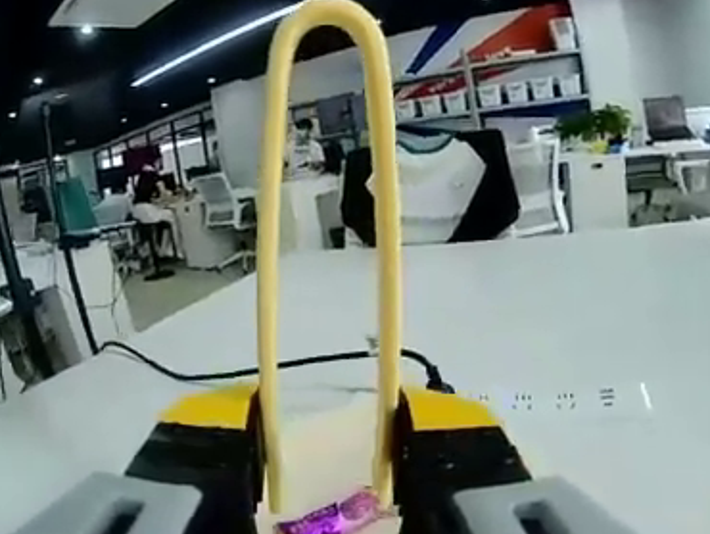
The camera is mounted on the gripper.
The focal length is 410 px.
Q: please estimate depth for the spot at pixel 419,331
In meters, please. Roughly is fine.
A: approximately 0.54 m
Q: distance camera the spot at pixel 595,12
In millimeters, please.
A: approximately 3336 mm
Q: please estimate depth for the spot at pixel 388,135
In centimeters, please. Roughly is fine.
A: approximately 7 cm
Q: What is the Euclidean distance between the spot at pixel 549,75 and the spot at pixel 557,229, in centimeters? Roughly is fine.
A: approximately 286 cm
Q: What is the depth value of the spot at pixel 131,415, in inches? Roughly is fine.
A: approximately 16 in
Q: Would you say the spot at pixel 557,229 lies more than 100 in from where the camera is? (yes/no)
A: no
